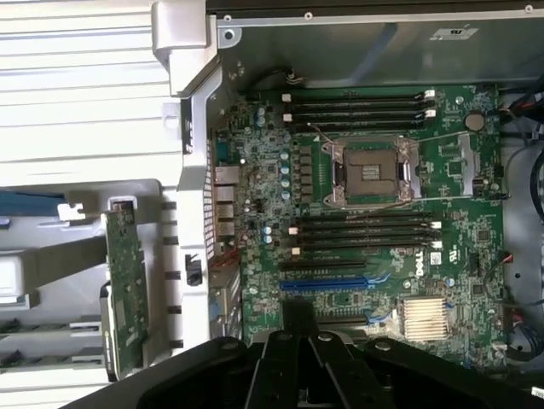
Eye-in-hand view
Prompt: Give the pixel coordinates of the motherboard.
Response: 272,195

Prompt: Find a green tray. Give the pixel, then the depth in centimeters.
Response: No green tray in view, so I can't say.

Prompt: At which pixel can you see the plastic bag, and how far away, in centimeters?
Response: This photo doesn't show any plastic bag.

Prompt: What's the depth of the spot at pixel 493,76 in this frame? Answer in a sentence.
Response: The estimated depth of the spot at pixel 493,76 from the camera is 33.6 cm.

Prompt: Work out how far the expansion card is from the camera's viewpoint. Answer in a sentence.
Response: The depth of the expansion card is 31.7 cm.

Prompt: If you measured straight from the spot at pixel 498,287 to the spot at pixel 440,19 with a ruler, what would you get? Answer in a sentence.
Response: From the spot at pixel 498,287 to the spot at pixel 440,19 it is 28.6 cm.

